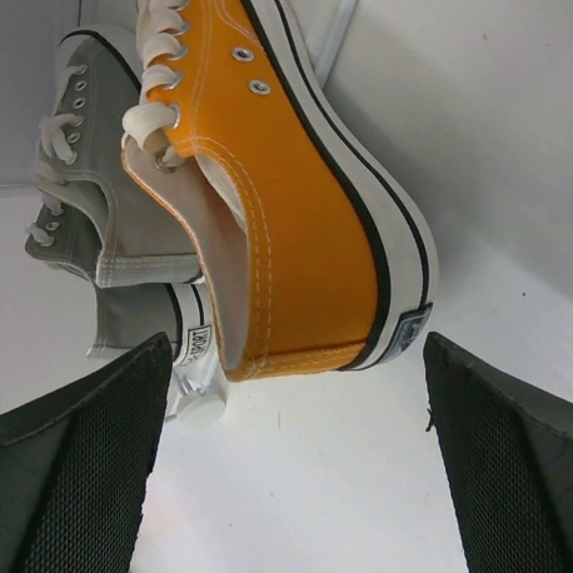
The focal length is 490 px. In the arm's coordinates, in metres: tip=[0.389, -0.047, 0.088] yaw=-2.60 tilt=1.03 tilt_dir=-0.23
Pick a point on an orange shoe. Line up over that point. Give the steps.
Orange shoe: at (318, 248)
Going straight down, the gripper lands at: (296, 342)
Gap right in the picture ≈ 0.000 m
Gap up in the picture ≈ 0.028 m
Picture right, in the arm's axes = (cos(yaw), sin(yaw)) = (cos(-2.60), sin(-2.60)) = (-0.857, -0.516)
Picture up, in the arm's axes = (-sin(yaw), cos(yaw)) = (0.516, -0.857)
Move = gap right * picture right + gap up * picture up = 0.000 * (-0.857, -0.516) + 0.028 * (0.516, -0.857) = (0.014, -0.024) m
Goal = tip + move = (0.389, -0.047) + (0.014, -0.024) = (0.403, -0.071) m
Length of the move = sqrt(0.014^2 + (-0.024)^2) = 0.028 m
Lined up before moving (within 0.02 m)? 0.028 >= 0.02, so no
